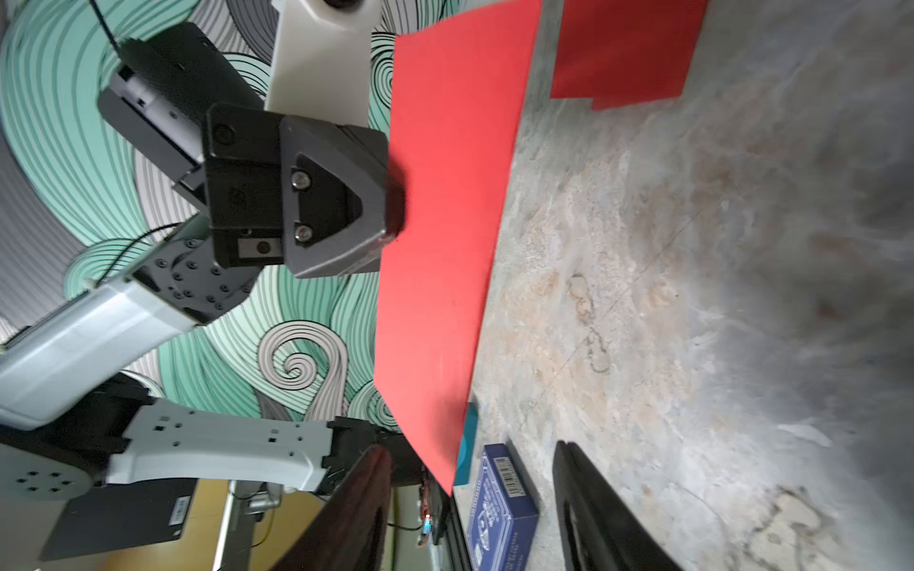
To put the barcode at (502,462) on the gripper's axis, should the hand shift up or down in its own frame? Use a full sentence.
In the gripper's own frame, pointing straight at the barcode at (502,462) requires the gripper to move down.
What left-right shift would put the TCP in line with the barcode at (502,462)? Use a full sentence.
In the left-right direction, the barcode at (502,462) is displaced from the claw by 2.7 cm right.
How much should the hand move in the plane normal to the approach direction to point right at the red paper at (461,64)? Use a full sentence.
The in-plane displacement from the gripper axis to the red paper at (461,64) amounts to 0.2 cm left and 9.7 cm up.
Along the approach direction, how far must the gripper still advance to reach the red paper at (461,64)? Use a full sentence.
Measured along the approach axis, the fingertips are short of the red paper at (461,64) by 3.0 cm.
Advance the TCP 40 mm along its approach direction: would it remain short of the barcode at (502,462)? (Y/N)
Y
